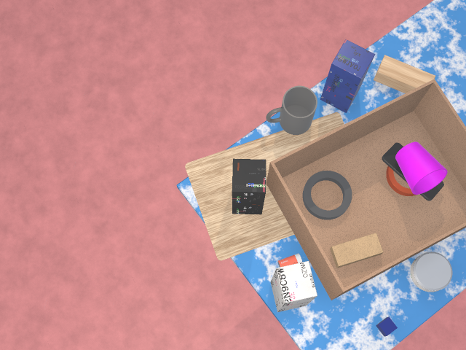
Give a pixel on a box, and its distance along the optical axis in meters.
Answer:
[346,75], 1.448 meters

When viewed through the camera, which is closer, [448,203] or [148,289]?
[448,203]

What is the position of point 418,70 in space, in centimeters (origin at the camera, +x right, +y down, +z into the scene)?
(43.3, -24.4, 159.5)

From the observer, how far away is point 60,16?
102.46 inches

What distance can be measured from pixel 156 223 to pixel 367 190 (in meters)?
1.010

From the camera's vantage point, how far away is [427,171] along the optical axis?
1.436 meters

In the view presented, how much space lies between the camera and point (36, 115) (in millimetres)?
2493

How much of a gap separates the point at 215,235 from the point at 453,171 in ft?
1.861

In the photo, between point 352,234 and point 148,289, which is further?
point 148,289

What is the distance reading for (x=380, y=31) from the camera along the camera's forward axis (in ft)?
8.478

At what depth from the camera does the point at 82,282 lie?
2.327m

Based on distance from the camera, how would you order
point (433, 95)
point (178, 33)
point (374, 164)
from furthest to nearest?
point (178, 33), point (374, 164), point (433, 95)

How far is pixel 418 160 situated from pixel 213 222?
46.9 cm

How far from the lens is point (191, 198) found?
1563mm

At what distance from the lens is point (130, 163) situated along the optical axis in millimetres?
2442

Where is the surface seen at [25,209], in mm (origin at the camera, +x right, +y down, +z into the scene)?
(-730, 121, 2396)

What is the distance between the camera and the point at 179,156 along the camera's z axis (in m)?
2.450

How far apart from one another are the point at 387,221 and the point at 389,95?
30.9cm
